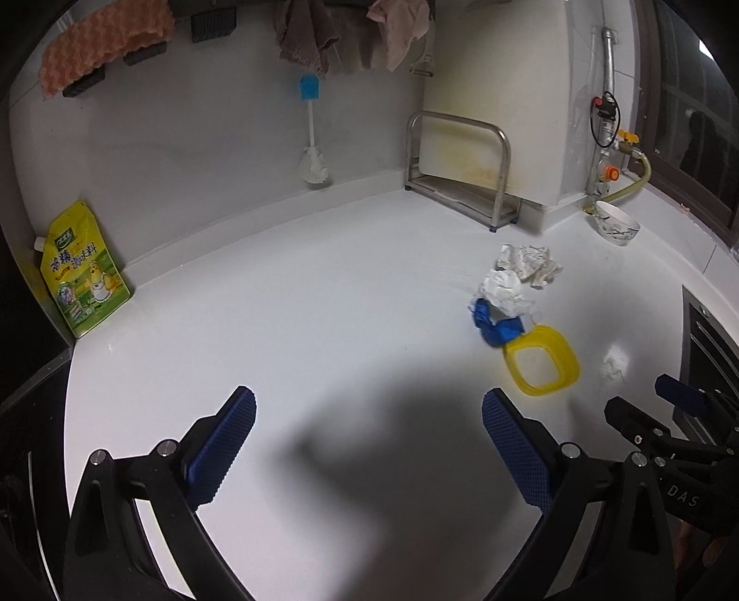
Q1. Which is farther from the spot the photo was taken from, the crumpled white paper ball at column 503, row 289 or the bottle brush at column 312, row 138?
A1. It would be the bottle brush.

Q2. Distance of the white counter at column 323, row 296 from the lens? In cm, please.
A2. The white counter at column 323, row 296 sits about 31 cm away.

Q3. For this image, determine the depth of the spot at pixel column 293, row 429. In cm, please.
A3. It's 20 cm away.

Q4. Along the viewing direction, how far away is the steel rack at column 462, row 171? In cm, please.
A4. Around 41 cm.

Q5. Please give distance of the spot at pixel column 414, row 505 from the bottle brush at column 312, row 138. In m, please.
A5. About 0.47 m.

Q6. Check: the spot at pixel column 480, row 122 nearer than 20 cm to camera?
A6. no

